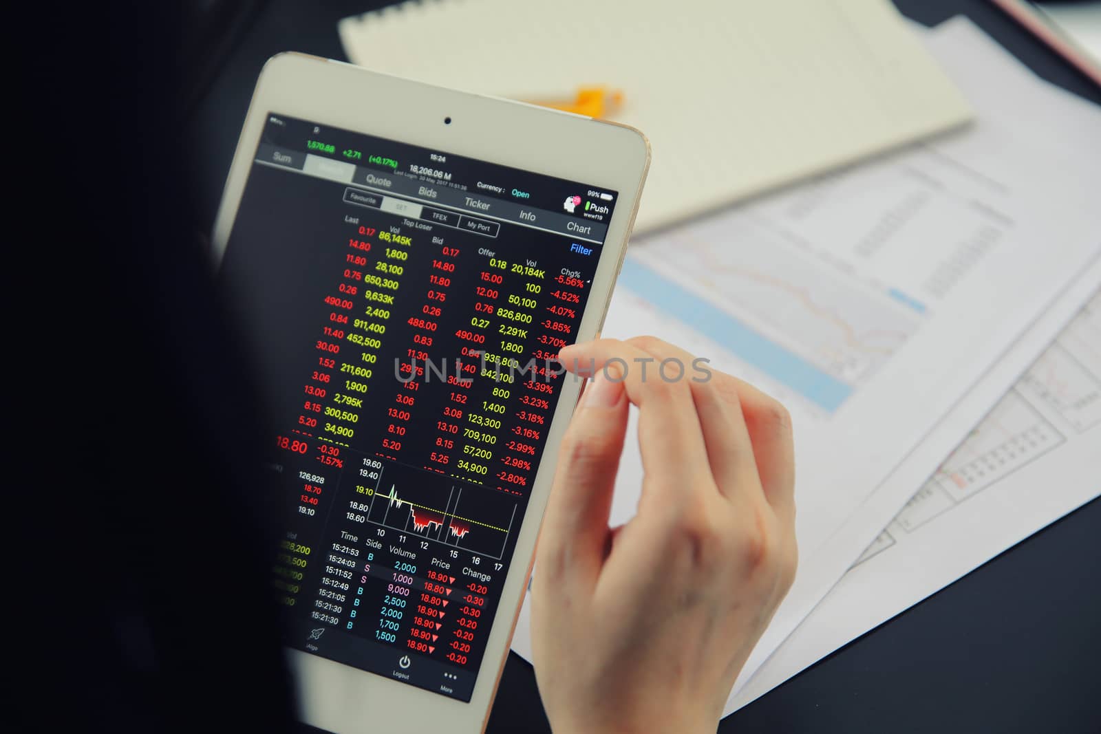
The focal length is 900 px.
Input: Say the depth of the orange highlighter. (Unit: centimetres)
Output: It's about 36.7 cm away.
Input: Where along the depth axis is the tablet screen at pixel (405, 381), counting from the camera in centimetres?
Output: 27.3 cm or so.
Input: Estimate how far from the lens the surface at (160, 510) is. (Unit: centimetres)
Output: About 16.1 cm.
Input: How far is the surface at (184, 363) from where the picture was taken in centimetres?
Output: 15.4 cm or so.
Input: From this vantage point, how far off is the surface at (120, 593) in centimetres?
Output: Close to 17.1 cm.
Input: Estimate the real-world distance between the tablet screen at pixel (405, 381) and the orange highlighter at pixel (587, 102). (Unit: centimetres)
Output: That's roughly 15.8 cm.
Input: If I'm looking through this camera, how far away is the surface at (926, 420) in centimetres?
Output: Roughly 32.7 cm.
